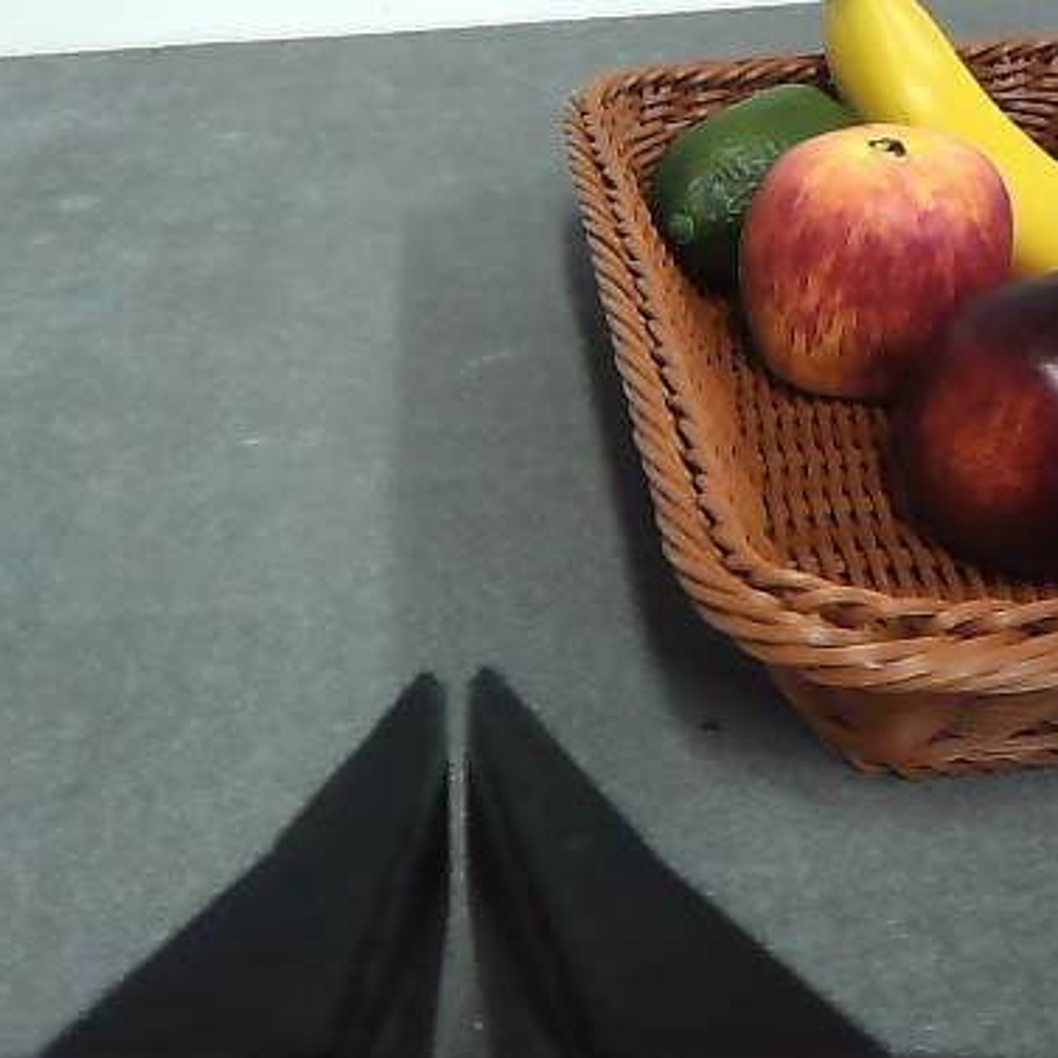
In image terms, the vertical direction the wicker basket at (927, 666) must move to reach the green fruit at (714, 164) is up.
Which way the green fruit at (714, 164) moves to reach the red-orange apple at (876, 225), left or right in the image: right.
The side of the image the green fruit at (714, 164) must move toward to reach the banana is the right.
